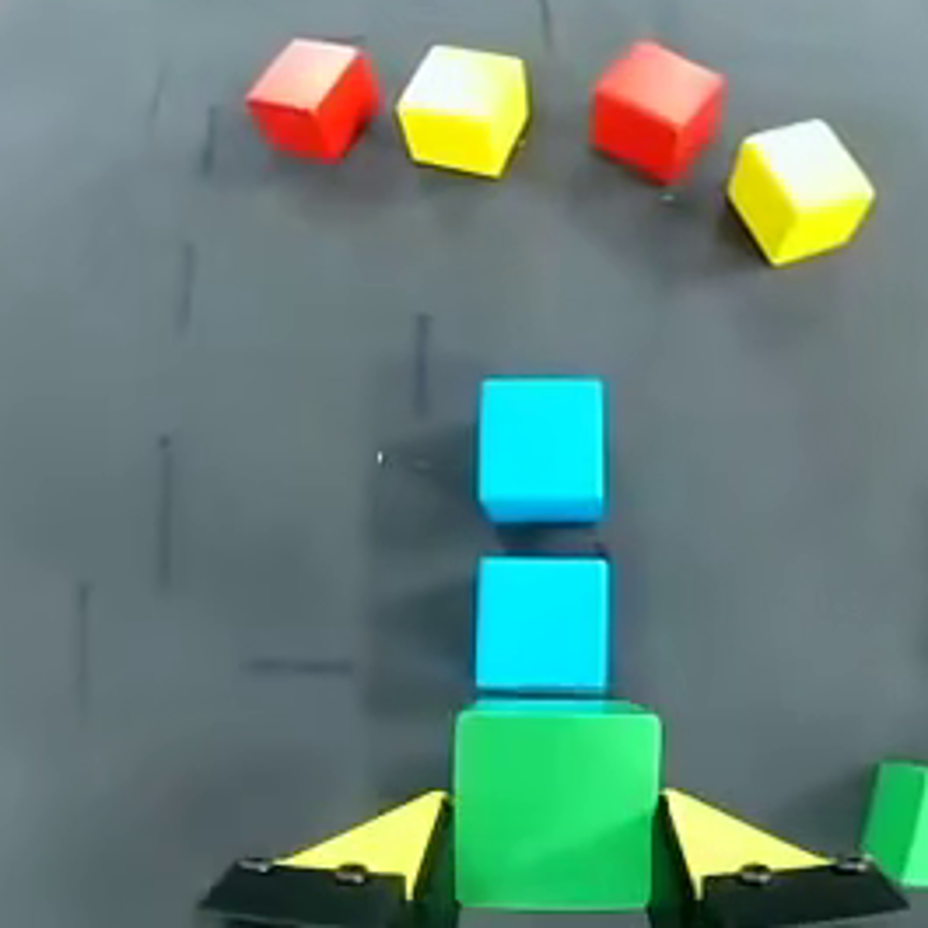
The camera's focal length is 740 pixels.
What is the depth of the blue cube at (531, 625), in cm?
17.2
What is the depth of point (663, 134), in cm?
19.8
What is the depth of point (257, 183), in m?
0.227
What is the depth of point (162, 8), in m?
0.250
